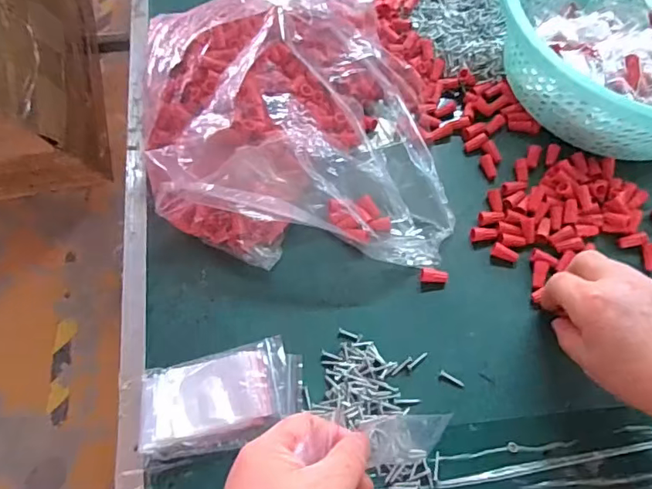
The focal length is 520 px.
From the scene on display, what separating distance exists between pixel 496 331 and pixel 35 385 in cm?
130.3

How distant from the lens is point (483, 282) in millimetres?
444

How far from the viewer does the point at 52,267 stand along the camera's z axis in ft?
4.59

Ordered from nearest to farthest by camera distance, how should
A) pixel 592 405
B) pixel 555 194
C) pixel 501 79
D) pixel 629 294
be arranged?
pixel 629 294 < pixel 592 405 < pixel 555 194 < pixel 501 79

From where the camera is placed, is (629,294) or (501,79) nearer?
(629,294)

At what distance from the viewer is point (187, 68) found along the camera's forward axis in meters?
0.48

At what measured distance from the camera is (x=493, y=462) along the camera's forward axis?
0.38 m

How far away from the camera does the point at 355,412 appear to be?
38.8 centimetres

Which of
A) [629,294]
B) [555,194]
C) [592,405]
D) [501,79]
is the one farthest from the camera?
[501,79]

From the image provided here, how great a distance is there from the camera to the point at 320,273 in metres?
0.45

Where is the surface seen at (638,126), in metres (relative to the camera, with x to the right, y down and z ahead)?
(0.260, -0.098, 0.425)

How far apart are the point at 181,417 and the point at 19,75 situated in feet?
3.00

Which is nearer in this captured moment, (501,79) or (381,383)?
(381,383)

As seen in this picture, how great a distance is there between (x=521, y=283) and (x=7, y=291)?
1.35 m

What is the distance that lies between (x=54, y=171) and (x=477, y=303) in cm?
113.8

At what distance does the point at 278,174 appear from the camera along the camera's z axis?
463 millimetres

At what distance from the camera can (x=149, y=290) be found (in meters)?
0.45

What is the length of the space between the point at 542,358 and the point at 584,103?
0.21 meters

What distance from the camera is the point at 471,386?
40.2 cm

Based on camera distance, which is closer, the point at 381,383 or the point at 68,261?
the point at 381,383

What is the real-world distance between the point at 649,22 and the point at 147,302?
1.859ft

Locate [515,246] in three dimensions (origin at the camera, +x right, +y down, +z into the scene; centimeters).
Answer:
(16.6, 0.1, 45.1)

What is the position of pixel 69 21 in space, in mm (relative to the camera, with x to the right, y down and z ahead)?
(-603, -524, 1200)
